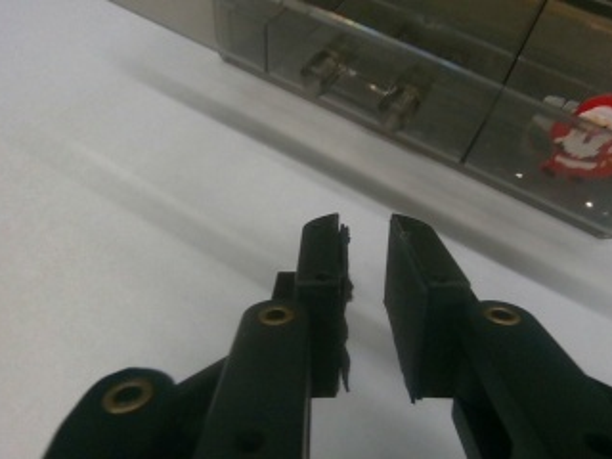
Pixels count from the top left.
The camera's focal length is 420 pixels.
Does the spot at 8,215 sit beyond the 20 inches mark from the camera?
No.
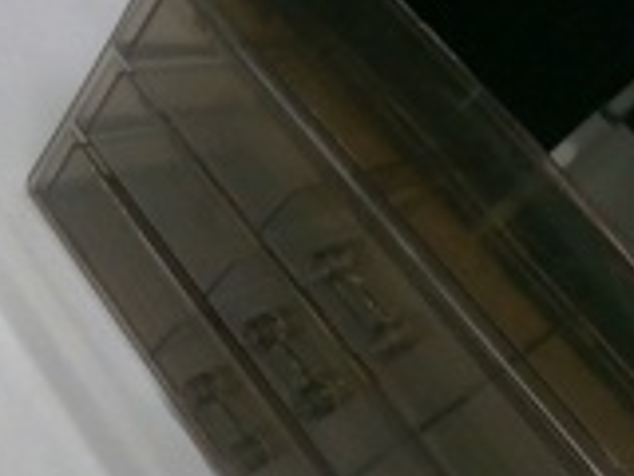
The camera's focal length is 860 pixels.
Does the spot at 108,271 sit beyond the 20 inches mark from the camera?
No.
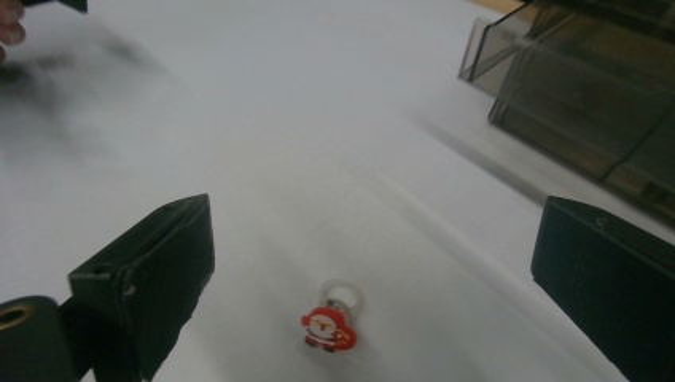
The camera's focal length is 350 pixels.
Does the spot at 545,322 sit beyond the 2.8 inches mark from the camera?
Yes.
